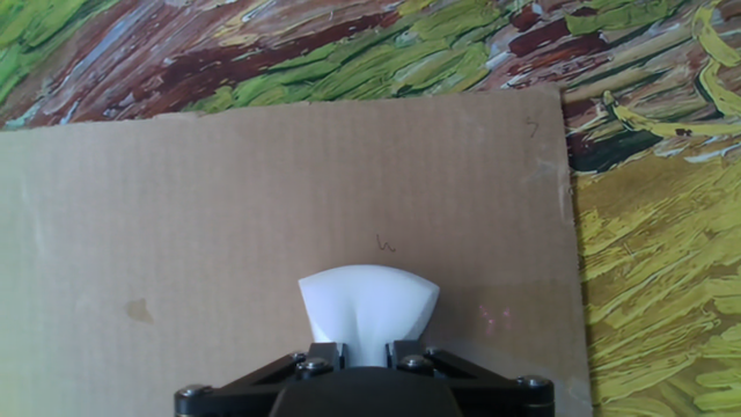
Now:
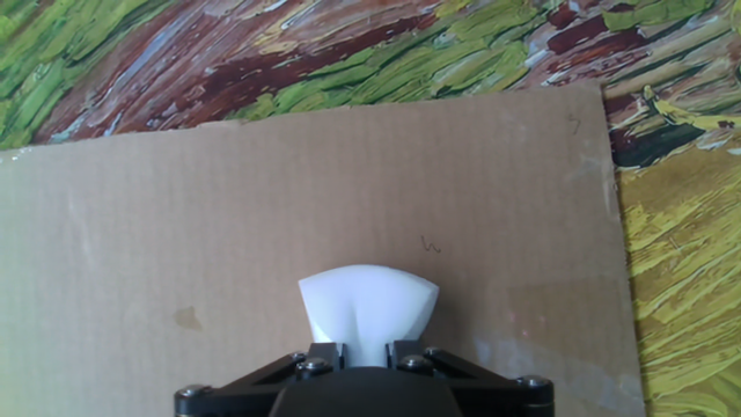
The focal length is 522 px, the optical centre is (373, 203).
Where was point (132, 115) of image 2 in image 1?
[89, 104]
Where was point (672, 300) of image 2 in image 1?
[623, 306]
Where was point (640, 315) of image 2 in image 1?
[592, 320]
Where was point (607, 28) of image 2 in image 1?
[569, 32]
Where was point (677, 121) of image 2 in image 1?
[636, 127]
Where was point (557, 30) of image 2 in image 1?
[519, 32]
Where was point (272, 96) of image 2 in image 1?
[231, 89]
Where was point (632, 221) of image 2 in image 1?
[587, 226]
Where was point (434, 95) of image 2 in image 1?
[395, 94]
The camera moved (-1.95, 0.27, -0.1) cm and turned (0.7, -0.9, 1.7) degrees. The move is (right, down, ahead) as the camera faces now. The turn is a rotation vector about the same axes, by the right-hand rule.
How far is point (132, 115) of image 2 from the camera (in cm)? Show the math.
In image 1: (89, 104)
Lens distortion: small
Corrected for the turn = (89, 104) rotated by (-0.7, 0.9, -1.7) degrees = (97, 120)
Disparity in x = 97 - 132 = -35 px
Pixels from centre = 97 - 373 = -276 px
Depth = (focal length * move right - pixels from centre * move ahead) / disparity = (522 * (-1.95) - (-276) * (-0.1)) / (-35) = (-1017.9 - 27.6) / (-35) = -1045.5 / (-35) = 29.9 cm
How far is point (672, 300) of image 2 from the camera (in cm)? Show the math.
In image 1: (623, 306)
Lens distortion: small
Corrected for the turn = (623, 306) rotated by (-0.7, 0.9, -1.7) degrees = (637, 306)
Disparity in x = 637 - 672 = -35 px
Pixels from centre = 637 - 373 = 264 px
Depth = (focal length * move right - pixels from centre * move ahead) / disparity = (522 * (-1.95) - 264 * (-0.1)) / (-35) = (-1017.9 - (-26.4)) / (-35) = -991.5 / (-35) = 28.3 cm
